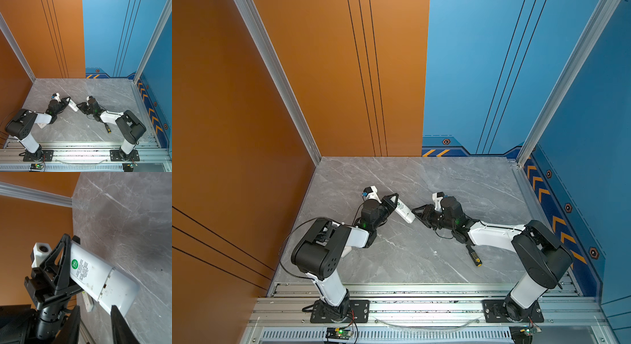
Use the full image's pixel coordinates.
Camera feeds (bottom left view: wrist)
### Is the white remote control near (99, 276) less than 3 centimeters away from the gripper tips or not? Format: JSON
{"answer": false}

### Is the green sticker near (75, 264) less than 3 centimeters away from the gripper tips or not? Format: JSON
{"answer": false}

